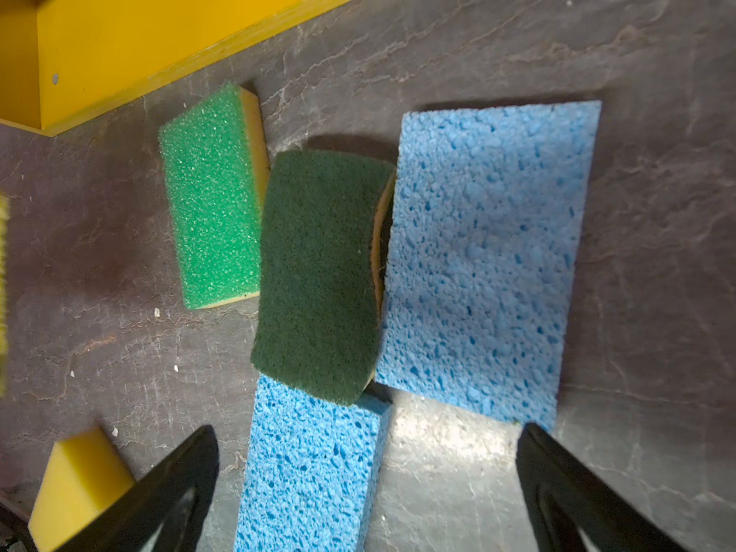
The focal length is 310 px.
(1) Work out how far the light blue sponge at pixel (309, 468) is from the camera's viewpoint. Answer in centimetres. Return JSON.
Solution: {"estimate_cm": 17}
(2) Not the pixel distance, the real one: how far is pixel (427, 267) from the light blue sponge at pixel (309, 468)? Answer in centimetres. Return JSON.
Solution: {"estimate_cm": 12}
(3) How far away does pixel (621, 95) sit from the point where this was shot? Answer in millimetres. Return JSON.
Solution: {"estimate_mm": 121}
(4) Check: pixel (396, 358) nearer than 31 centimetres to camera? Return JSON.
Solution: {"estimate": true}
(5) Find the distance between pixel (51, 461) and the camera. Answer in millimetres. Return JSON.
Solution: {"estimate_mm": 251}
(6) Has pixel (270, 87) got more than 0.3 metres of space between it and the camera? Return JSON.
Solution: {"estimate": false}
